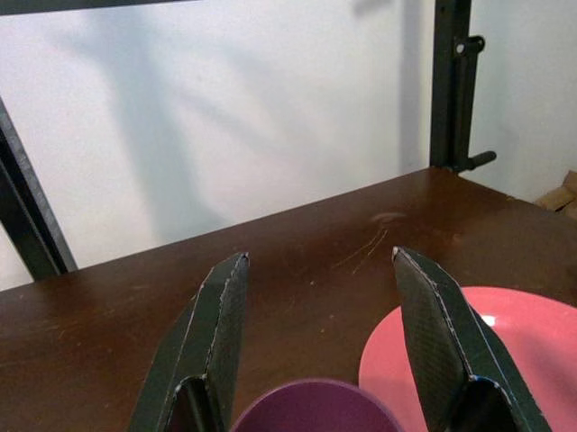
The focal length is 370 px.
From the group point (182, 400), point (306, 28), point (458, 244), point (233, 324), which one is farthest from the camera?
point (306, 28)

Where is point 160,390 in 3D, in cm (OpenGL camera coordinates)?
(-2.2, -3.0, -6.3)

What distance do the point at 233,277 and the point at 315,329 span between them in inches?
9.94

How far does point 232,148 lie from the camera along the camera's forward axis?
0.802 m

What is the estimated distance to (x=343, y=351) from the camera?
0.298m

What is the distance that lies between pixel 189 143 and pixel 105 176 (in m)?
0.176

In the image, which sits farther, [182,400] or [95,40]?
[95,40]

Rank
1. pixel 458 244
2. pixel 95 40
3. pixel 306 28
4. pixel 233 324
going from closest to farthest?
pixel 233 324
pixel 458 244
pixel 95 40
pixel 306 28

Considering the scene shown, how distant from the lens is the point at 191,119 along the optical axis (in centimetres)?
74.7

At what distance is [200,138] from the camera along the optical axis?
30.24 inches

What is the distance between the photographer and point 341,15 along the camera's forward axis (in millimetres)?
796

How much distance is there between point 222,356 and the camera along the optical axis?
0.075 m

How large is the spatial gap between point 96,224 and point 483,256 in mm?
698

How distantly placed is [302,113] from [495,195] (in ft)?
1.528

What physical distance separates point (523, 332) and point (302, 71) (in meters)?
0.679

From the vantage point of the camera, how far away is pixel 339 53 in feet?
2.708

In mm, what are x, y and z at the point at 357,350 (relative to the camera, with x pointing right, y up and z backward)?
(54, -110, -297)

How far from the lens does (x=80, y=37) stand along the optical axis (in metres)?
0.626

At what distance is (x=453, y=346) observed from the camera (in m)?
0.070

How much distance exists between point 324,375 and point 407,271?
21.4cm

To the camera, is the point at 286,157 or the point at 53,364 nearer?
the point at 53,364

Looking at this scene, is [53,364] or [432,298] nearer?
[432,298]

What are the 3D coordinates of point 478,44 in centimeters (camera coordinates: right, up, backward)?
(36.4, 33.2, -70.7)
